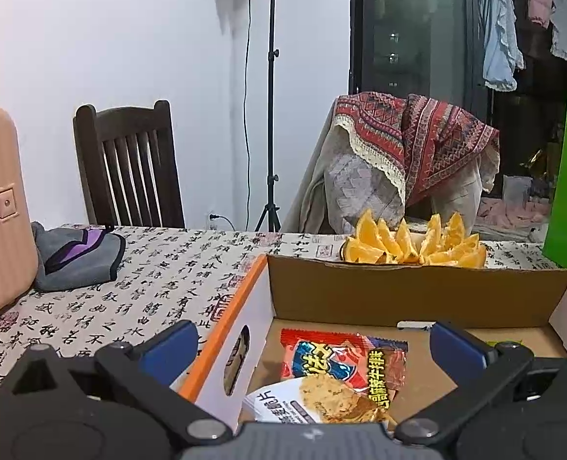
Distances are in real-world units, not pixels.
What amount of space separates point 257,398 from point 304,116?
1.608 metres

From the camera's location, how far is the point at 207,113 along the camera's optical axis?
1477mm

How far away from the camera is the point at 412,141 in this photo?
975mm

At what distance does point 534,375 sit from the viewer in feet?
0.244

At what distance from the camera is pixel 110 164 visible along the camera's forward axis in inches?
30.71

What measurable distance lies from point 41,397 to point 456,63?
210.8 centimetres

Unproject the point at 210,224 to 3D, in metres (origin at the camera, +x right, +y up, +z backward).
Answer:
(-0.324, 0.023, -1.598)

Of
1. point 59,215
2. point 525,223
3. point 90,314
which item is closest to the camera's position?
point 90,314

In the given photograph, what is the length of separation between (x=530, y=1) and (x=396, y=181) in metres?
2.176

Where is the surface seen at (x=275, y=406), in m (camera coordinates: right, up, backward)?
(-0.006, -0.094, -0.179)

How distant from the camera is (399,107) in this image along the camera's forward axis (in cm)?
105.7

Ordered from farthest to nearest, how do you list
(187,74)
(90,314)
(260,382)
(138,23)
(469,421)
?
(187,74) → (138,23) → (90,314) → (260,382) → (469,421)

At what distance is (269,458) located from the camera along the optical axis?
5.2cm

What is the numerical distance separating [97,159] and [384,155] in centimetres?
75.0

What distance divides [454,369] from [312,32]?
176.2 cm

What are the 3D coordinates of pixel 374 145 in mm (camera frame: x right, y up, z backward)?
(261, 245, -1018)

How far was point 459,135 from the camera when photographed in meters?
0.962

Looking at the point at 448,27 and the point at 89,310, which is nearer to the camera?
the point at 89,310

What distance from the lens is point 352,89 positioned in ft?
5.700

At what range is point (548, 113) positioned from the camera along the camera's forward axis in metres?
2.601

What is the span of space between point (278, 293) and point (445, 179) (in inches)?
32.98

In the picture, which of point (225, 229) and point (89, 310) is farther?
point (225, 229)

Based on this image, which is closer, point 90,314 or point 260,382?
point 260,382
